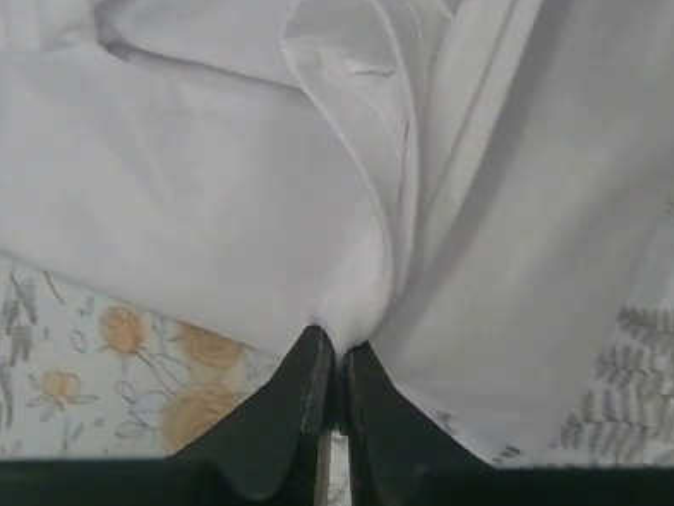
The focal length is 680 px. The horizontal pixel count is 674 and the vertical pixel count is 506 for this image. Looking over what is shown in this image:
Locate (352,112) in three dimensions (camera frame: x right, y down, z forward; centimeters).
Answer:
(0.3, -3.1, 14.7)

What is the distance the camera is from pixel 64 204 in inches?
10.99

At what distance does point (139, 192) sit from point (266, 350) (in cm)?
8.3

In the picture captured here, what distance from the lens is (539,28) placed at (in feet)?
0.536

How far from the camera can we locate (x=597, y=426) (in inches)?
9.17

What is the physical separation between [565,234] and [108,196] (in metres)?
0.184

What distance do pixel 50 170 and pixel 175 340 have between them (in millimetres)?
89

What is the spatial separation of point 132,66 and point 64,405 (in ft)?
0.469

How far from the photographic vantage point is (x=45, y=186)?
0.920 ft

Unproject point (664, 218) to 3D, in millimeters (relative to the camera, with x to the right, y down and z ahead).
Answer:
(114, -12, 232)

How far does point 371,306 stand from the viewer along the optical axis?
134 millimetres

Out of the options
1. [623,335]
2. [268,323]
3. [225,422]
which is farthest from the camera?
[268,323]

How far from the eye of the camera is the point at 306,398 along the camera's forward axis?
10.1cm

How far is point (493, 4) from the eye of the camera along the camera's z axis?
146 mm

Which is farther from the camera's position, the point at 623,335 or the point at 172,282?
the point at 172,282

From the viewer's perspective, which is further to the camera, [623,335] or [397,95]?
[623,335]

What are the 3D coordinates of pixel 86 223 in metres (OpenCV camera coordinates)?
(-0.103, -0.012, 0.278)

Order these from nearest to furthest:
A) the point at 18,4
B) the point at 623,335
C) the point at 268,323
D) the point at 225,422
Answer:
the point at 225,422
the point at 623,335
the point at 268,323
the point at 18,4

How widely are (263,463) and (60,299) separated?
23.0cm

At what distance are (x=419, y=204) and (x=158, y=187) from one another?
0.525 feet

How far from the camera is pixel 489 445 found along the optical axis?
0.230 metres

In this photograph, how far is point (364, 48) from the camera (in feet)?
0.500
